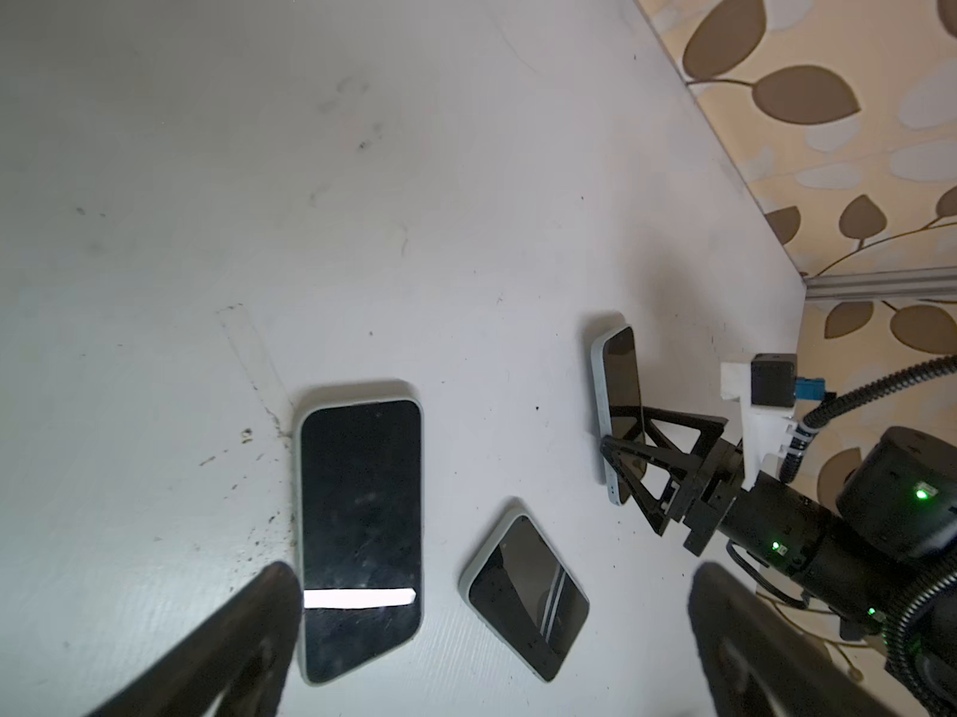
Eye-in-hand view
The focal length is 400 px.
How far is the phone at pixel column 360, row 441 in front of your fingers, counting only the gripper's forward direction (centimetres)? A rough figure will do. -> 12
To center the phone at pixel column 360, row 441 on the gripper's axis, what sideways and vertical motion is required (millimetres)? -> 76 left, 55 down
